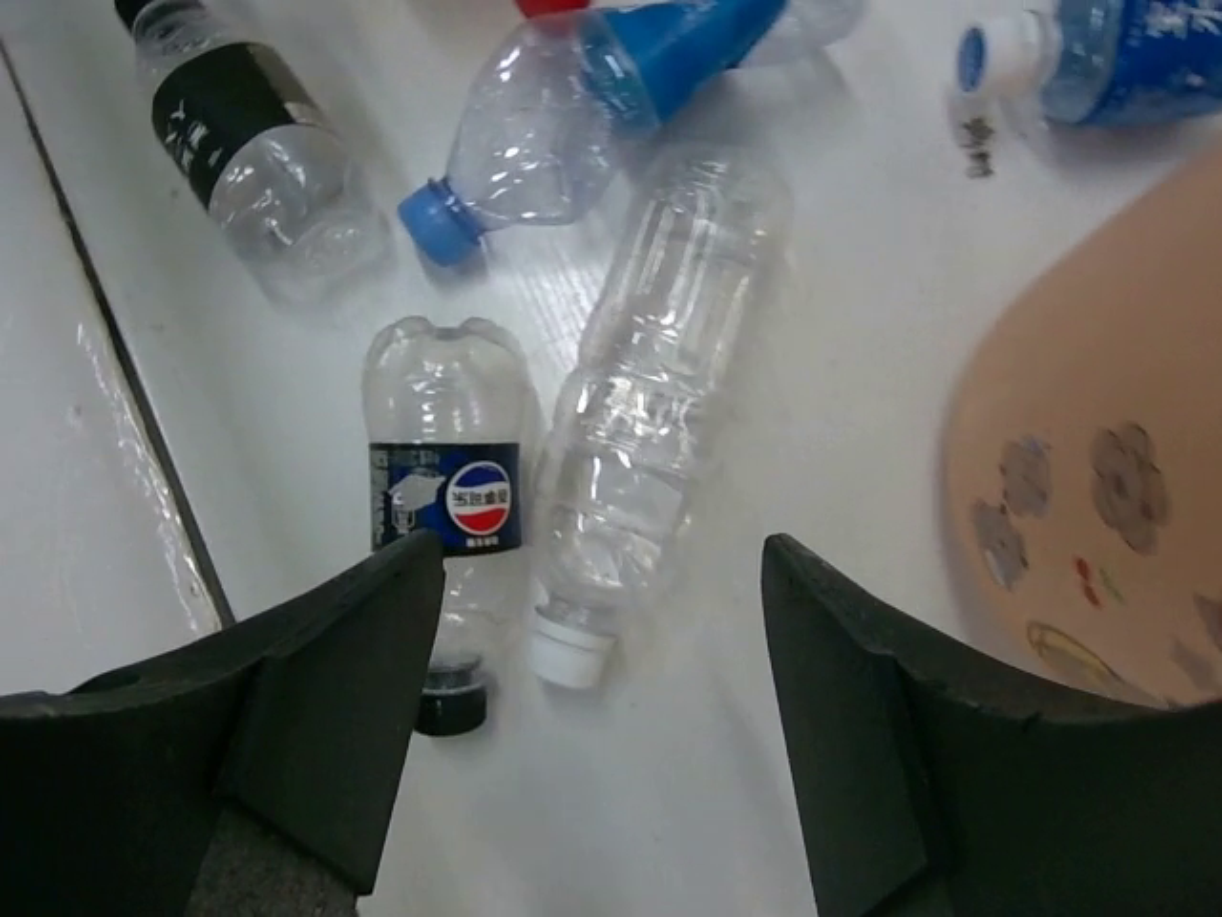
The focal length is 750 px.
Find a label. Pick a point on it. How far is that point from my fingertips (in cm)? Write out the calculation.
Where the fingertips would meet: pixel (598, 549), depth ≈ 14.9 cm
Label: pixel (455, 491), depth ≈ 26.6 cm
Forward = object depth - fingertip depth = 26.6 - 14.9 = 11.7 cm
Right of the fingertips ≈ -5.5 cm
Down from the fingertips ≈ -0.5 cm
Distance = √(forward² + right² + down²) = √(11.7² + (-5.5)² + (-0.5)²) = 12.9 cm
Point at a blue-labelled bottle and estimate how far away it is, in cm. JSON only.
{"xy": [579, 85], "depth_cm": 29.0}
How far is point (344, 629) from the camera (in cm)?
10.0
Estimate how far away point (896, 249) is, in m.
0.33
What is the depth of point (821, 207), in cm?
33.4
